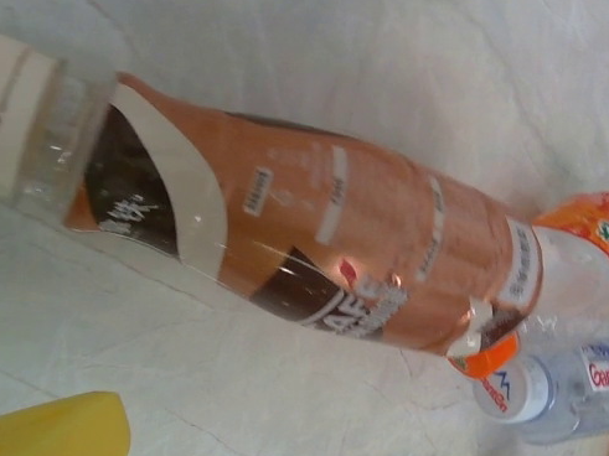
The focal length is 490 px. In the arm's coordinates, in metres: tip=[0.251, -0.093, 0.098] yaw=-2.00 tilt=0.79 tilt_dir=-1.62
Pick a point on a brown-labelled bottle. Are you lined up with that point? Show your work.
Brown-labelled bottle: pixel (324, 243)
Where the gripper would land, going straight down: (190, 312)
Offset right in the picture ≈ 0.010 m
Offset up in the picture ≈ 0.029 m
Picture right, in the arm's axes = (cos(yaw), sin(yaw)) = (cos(-2.00), sin(-2.00)) = (-0.416, -0.909)
Picture up, in the arm's axes = (-sin(yaw), cos(yaw)) = (0.909, -0.416)
Move = offset right * picture right + offset up * picture up = 0.010 * (-0.416, -0.909) + 0.029 * (0.909, -0.416) = (0.022, -0.021) m
Target = tip + move = (0.251, -0.093) + (0.022, -0.021) = (0.273, -0.114) m
Length of the move = sqrt(0.022^2 + (-0.021)^2) = 0.030 m
Lined up (within 0.02 m)? 0.030 >= 0.02, so no
